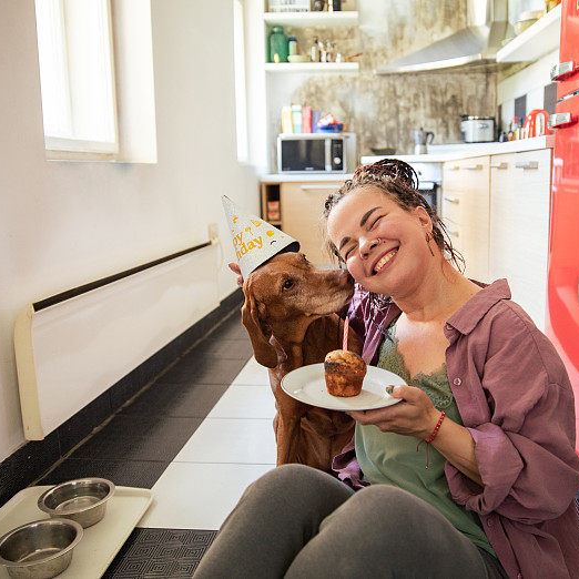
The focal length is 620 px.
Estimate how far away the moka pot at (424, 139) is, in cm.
573.8
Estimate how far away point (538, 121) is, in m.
3.199
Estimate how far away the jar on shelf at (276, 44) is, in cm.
591.8
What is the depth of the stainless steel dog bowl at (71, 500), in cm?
183.2
